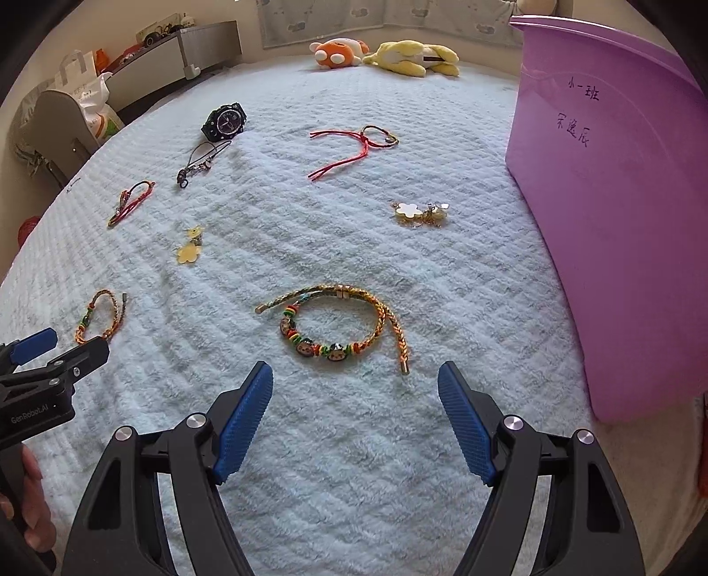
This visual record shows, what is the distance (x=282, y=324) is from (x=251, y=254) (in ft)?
0.206

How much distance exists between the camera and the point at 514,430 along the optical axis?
67 millimetres

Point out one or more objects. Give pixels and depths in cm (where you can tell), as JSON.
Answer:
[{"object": "purple bin", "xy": [620, 222]}, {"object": "gold clover earrings", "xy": [419, 214], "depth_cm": 19.5}, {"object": "beaded bracelet", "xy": [336, 326]}]

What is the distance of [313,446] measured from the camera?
116 millimetres

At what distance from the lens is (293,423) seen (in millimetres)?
122

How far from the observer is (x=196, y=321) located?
150mm

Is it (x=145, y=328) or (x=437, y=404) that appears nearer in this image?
(x=437, y=404)

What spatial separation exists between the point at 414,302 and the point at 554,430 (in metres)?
0.114

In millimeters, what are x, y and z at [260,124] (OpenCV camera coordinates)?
(-139, -260, 317)

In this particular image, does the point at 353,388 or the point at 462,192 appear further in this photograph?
the point at 462,192

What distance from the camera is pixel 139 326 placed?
14.7 centimetres

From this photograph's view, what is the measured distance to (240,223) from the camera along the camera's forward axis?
0.194 meters

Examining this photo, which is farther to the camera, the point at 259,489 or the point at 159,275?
the point at 159,275

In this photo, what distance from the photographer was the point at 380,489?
4.11 inches

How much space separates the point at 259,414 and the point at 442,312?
111 millimetres

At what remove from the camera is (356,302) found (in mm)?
157

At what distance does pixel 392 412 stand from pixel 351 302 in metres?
0.065

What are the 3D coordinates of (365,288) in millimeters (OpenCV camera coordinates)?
(6, -8, 159)
